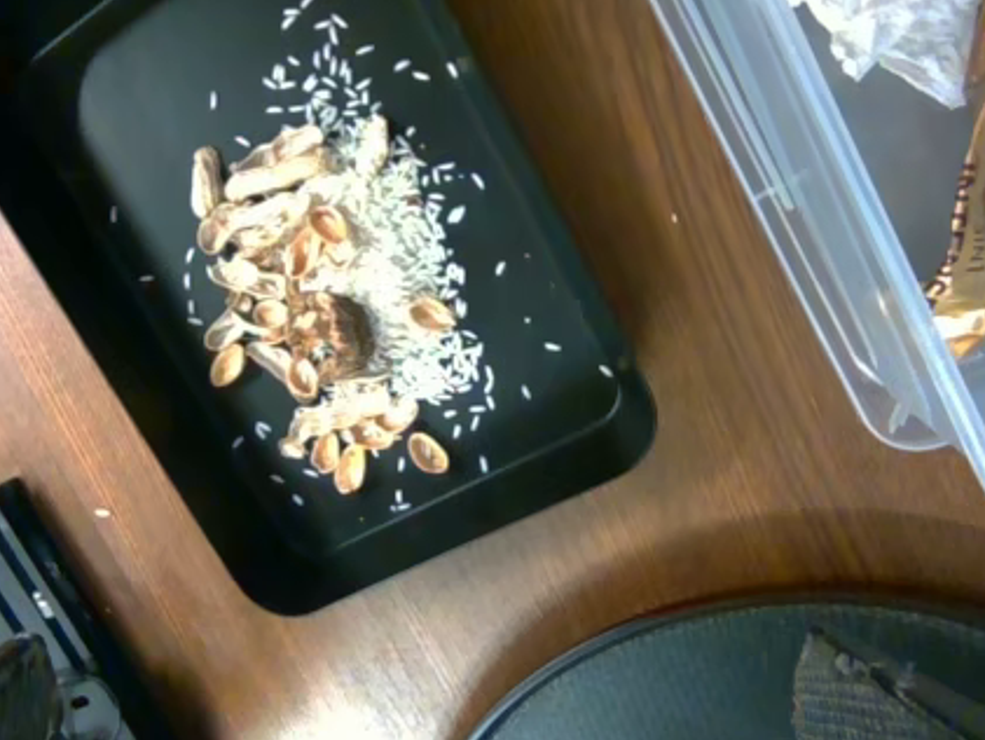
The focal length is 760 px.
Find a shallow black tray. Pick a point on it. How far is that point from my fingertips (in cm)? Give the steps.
Where the fingertips would meet: pixel (424, 672), depth ≈ 9.5 cm
Shallow black tray: pixel (80, 71), depth ≈ 31.3 cm
Forward = object depth - fingertip depth = 31.3 - 9.5 = 21.8 cm
Right of the fingertips ≈ -14.5 cm
Down from the fingertips ≈ -17.2 cm
Straight-line distance = sqrt(forward^2 + right^2 + down^2) = sqrt(21.8^2 + (-14.5)^2 + (-17.2)^2) = 31.3 cm
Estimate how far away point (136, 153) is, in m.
0.319
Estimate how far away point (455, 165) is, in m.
0.299
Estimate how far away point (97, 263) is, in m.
0.329
